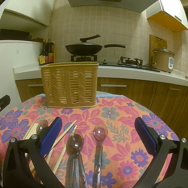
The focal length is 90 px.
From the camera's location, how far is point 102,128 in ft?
0.711

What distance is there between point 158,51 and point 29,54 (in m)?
1.234

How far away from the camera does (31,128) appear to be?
0.190 metres

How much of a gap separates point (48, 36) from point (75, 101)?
1037mm

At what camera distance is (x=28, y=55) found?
0.573m

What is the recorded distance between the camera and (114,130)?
0.211 m

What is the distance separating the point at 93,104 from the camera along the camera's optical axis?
0.308m

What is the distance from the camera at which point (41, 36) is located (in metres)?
0.800

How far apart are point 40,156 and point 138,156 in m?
0.180

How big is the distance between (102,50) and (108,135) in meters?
0.942

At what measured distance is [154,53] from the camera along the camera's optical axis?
2.319 ft

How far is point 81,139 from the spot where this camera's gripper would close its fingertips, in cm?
8.4

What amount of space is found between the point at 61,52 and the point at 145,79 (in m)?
0.936

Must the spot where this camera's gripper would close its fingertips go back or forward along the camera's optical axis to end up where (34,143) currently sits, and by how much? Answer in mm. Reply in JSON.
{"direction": "back", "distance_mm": 74}

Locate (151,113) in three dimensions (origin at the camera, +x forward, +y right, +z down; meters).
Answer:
(0.265, 0.207, 0.070)

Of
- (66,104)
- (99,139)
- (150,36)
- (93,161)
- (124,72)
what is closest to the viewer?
(93,161)

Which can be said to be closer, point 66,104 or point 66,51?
point 66,104

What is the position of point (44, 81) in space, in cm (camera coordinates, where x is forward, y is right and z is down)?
(25.4, -16.3, -4.1)

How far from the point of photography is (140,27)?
2.490 feet

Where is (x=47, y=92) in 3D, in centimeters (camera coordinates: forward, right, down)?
(27.2, -15.7, -0.6)

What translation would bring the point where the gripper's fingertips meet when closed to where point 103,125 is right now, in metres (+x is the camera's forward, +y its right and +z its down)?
(0.100, 0.015, 0.047)

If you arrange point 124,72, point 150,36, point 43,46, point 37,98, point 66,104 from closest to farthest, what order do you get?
point 66,104, point 37,98, point 124,72, point 43,46, point 150,36

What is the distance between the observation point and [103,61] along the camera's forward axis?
21.31 inches

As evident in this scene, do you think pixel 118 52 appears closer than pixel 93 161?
No

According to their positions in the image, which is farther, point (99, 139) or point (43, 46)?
point (43, 46)

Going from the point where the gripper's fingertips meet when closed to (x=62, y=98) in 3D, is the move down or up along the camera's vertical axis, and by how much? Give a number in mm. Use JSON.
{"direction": "up", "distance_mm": 23}

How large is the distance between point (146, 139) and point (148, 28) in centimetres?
129.3
